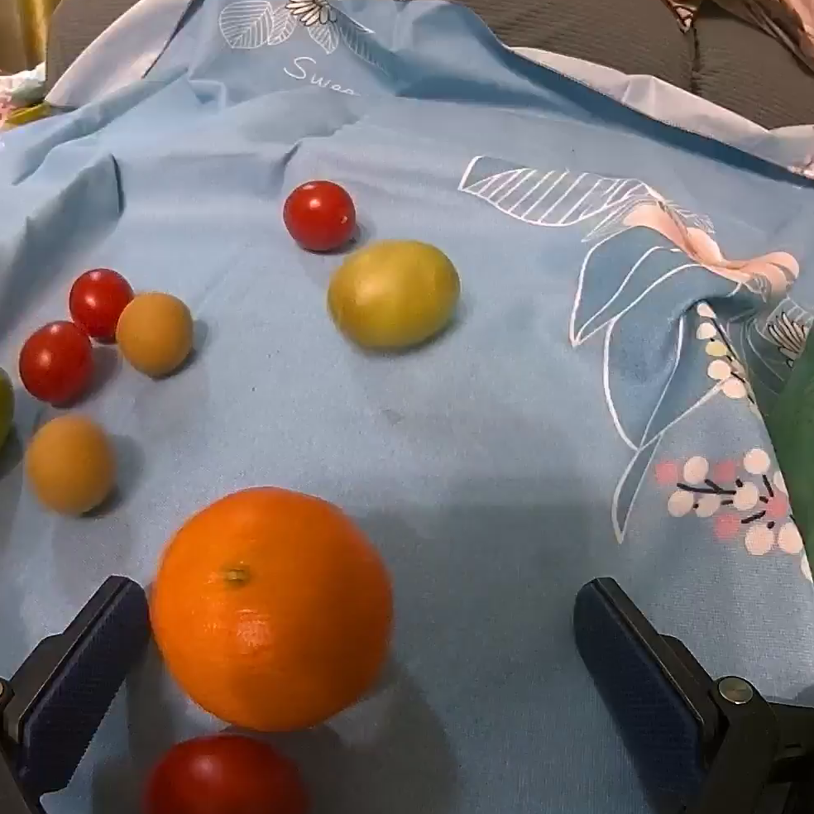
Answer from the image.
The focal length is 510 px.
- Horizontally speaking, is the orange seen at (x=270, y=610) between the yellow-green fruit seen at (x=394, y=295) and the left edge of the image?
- Yes
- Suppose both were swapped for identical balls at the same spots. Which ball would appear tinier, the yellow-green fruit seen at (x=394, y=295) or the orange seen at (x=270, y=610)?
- The yellow-green fruit
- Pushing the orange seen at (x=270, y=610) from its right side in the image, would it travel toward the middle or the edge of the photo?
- The edge
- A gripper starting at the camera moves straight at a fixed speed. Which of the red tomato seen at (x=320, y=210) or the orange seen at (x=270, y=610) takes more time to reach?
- The red tomato
